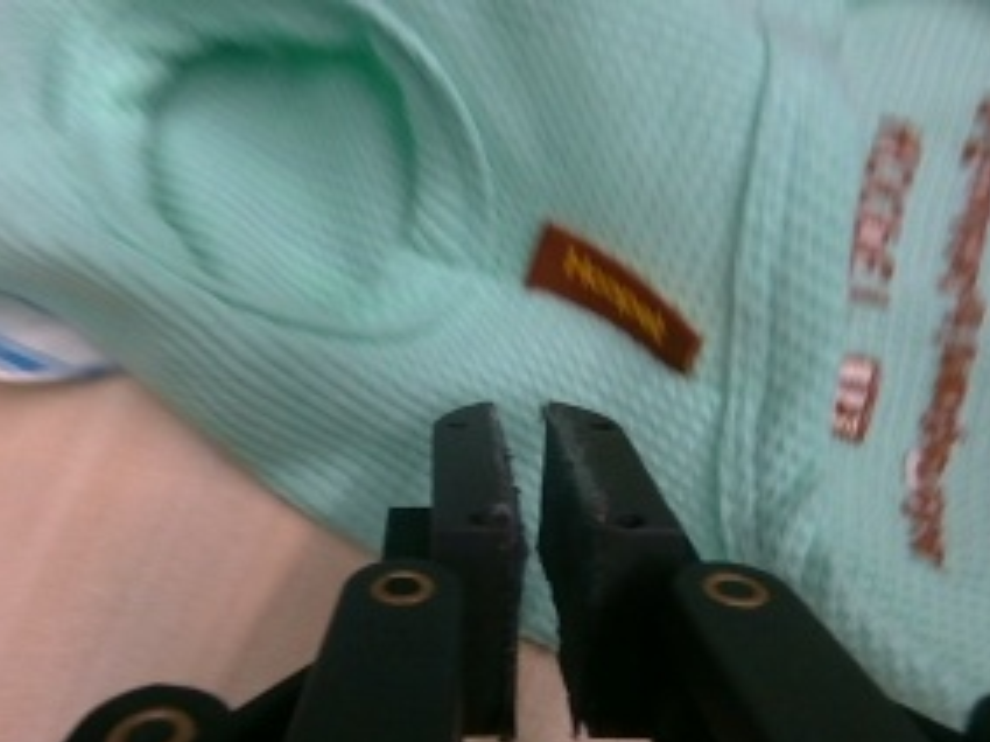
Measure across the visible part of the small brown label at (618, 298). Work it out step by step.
True size ≈ 2.8 cm
Edge pixels: (537, 251), (697, 344)
Apparent size = √((697 − 537)² + (344 − 251)²) = 185 px
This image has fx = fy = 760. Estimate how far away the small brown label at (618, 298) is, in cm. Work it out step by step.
Distance from the camera = focal length × true size ÷ apparent size = 760 × 2.8 ÷ 185 = 11.5 cm
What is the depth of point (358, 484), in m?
0.10
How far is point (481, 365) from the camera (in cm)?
10.8
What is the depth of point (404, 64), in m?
0.12
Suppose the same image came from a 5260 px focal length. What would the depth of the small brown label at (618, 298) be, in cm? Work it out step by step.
Distance from the camera = focal length × true size ÷ apparent size = 5260 × 2.8 ÷ 185 = 79.6 cm
